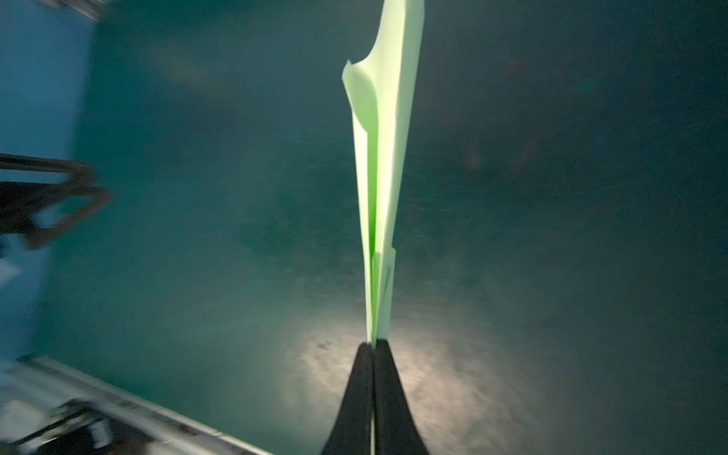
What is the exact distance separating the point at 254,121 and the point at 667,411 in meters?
0.518

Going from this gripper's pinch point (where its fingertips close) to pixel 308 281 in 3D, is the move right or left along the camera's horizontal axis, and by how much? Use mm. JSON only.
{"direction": "left", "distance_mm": 70}

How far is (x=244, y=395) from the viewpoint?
1.069 ft

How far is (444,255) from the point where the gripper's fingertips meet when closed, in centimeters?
19.3

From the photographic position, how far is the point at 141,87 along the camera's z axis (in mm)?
486

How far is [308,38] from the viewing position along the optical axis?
36.6cm

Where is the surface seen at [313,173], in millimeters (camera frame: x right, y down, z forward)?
(-69, -47, 334)

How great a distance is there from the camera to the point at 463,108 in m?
0.281

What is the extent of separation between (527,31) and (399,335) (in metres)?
0.331

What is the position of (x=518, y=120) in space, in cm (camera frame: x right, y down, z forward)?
(15.6, -8.7, 26.2)

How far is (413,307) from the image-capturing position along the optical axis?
0.891 ft

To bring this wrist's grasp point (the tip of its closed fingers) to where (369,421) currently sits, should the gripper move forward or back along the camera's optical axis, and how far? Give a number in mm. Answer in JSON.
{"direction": "back", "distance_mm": 33}

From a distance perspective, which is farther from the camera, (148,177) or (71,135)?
(71,135)

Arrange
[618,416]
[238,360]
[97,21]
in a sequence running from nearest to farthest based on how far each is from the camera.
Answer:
1. [618,416]
2. [238,360]
3. [97,21]

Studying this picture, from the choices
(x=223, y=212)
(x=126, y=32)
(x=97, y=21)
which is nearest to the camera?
(x=223, y=212)

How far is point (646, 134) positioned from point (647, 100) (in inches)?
1.18

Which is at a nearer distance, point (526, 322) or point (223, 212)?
point (526, 322)

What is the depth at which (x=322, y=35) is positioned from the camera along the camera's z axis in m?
0.359

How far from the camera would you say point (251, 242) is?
35.2cm

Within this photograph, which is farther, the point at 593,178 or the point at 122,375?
the point at 122,375

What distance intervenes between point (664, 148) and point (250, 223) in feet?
1.474

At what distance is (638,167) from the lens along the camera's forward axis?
0.738 feet

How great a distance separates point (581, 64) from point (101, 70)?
84.1cm

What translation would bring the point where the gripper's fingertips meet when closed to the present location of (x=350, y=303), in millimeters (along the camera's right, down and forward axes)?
(-18, 49, 200)

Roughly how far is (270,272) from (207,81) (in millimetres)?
323

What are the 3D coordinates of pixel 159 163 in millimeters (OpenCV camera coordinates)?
(-356, -76, 438)

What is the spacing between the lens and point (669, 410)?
19.9cm
